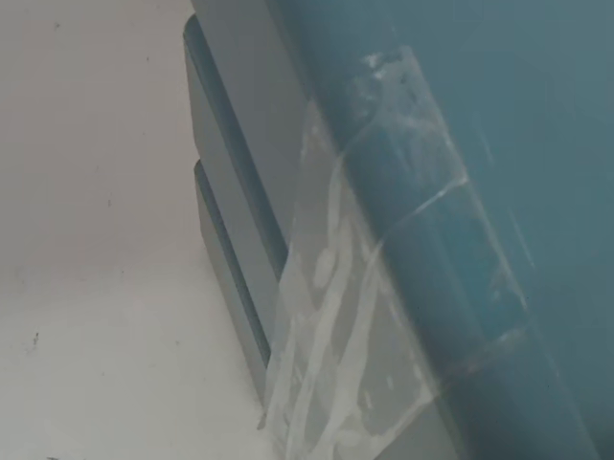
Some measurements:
> Tell which is farther away: point (408, 162) or point (84, 125).
point (84, 125)
> Give me the range from the camera to point (384, 138). Give it in m. Leave out the unit.
0.088
> Camera distance of point (377, 44) (m)? Leave out the unit.
0.095
